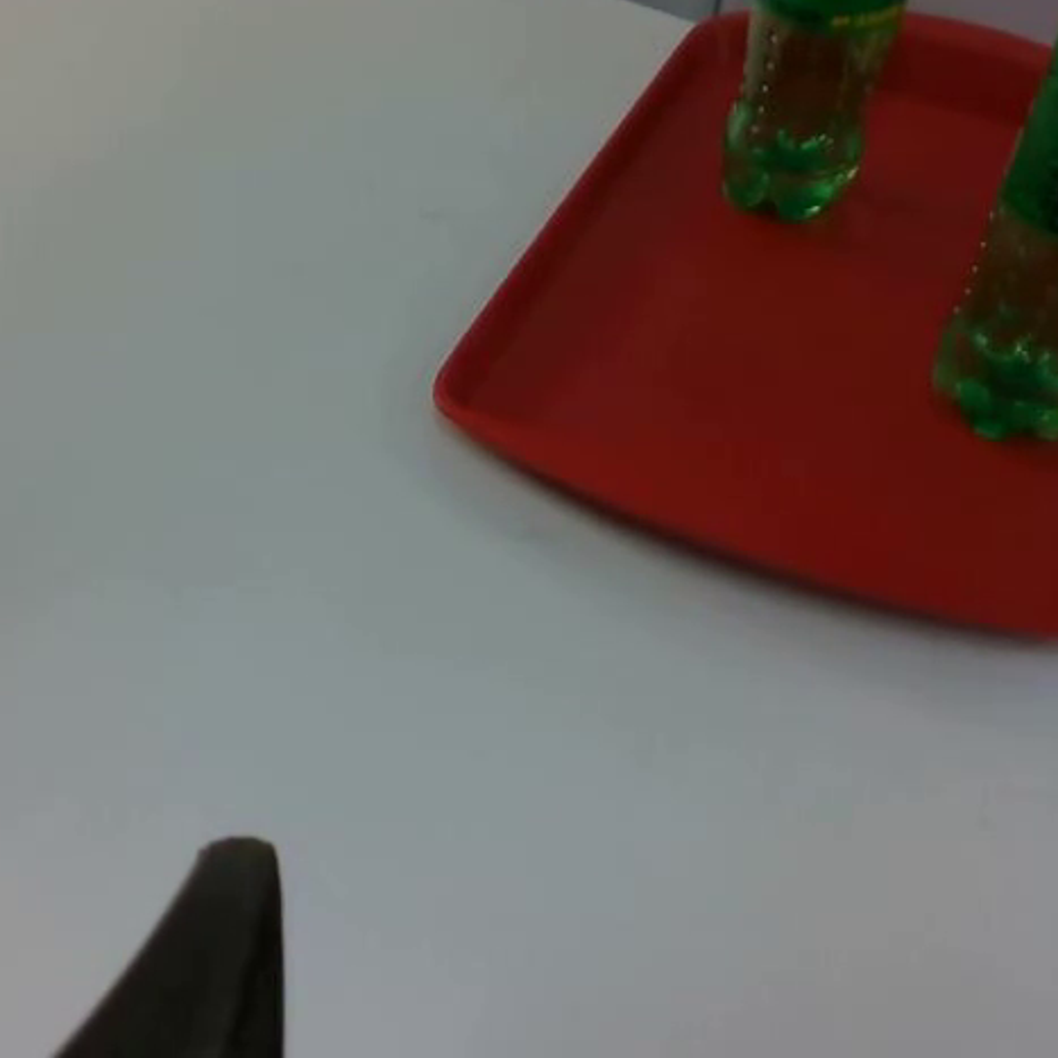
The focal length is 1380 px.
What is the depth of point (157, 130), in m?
0.702
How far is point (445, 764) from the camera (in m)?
0.451
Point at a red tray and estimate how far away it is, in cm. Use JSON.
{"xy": [698, 365], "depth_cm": 57.3}
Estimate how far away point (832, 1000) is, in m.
0.397
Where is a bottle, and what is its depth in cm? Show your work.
Position in the image: (825, 26)
Edges: (745, 74), (867, 100)
Apparent span = sqrt((867 - 745)**2 + (100 - 74)**2) = 125 px
Real span ~ 5.2 cm
Distance from the camera = focal length * real span / apparent span = 1380 * 5.2 / 125 = 57.4 cm
